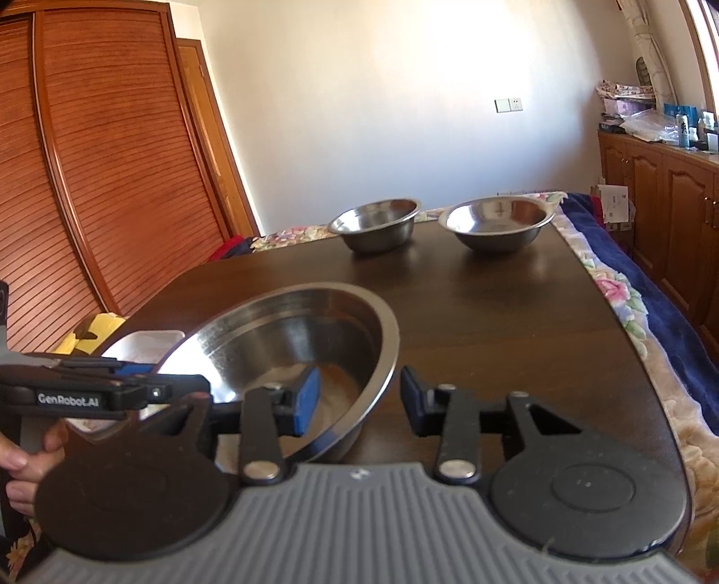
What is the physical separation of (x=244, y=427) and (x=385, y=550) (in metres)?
0.04

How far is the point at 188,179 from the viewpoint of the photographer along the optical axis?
46.98 inches

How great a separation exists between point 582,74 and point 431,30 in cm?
97.0

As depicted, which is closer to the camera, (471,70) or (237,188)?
(471,70)

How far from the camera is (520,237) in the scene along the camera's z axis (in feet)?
0.94

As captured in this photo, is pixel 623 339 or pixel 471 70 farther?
pixel 471 70

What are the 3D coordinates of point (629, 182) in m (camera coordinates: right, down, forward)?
(1.433, -0.599, 1.260)

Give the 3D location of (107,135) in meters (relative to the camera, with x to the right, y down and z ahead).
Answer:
(-0.882, -0.547, 0.787)

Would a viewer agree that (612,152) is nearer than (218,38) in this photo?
Yes

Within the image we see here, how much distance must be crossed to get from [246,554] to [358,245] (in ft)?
1.25

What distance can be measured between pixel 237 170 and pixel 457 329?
2.43m

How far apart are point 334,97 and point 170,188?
1.28 meters

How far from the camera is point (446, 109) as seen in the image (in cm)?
174.0

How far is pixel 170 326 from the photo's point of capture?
0.39m

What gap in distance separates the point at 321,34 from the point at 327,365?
2.27 meters

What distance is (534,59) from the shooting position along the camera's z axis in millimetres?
1405

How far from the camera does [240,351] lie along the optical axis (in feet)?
0.66

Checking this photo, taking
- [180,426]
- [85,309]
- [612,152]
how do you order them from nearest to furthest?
1. [180,426]
2. [85,309]
3. [612,152]

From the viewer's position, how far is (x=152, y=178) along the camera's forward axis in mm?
1009

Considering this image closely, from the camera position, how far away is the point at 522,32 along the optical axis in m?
1.33

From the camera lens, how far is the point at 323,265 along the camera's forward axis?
42.4 centimetres

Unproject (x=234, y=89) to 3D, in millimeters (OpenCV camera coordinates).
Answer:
(-938, -1498, 1956)

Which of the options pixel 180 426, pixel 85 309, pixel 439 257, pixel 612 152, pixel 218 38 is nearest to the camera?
pixel 180 426
